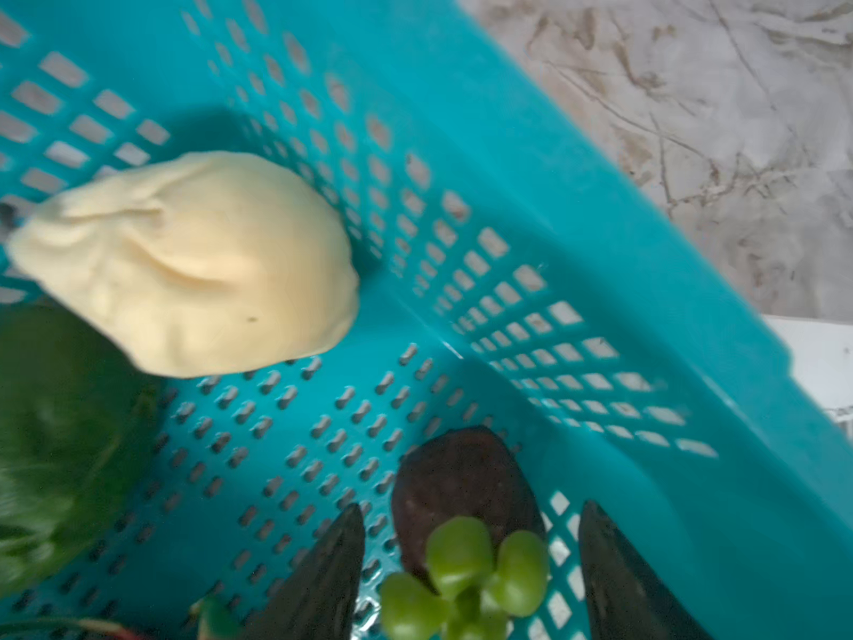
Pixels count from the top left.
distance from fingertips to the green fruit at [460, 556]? approx. 12 millimetres
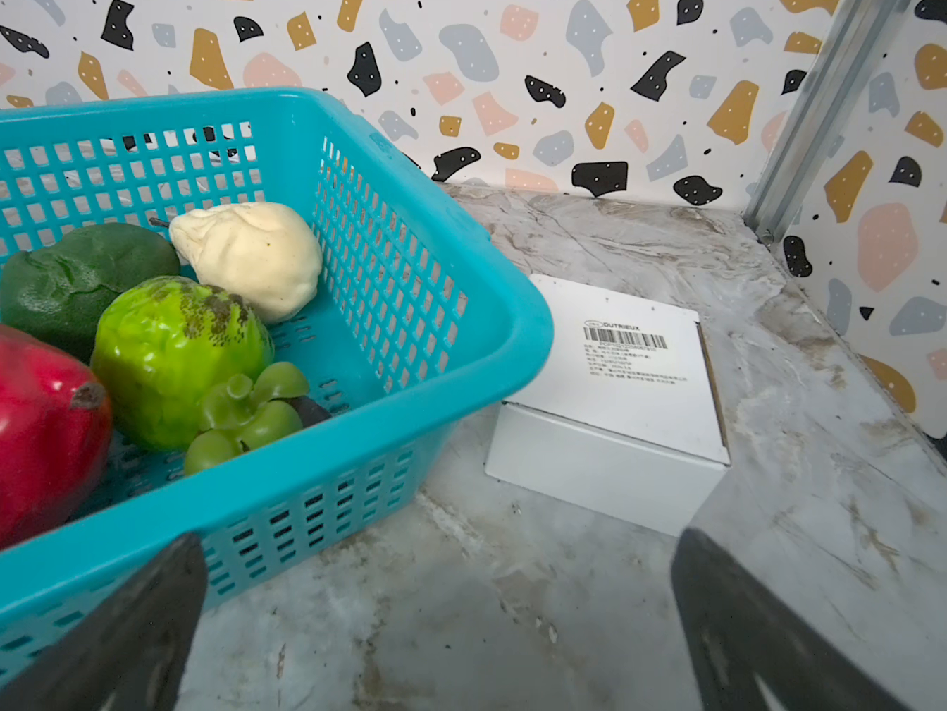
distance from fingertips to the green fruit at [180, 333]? approx. 156 millimetres
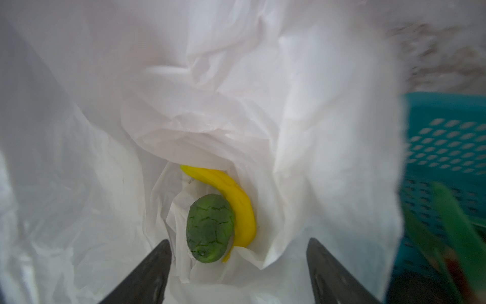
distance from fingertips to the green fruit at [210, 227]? approx. 109 millimetres
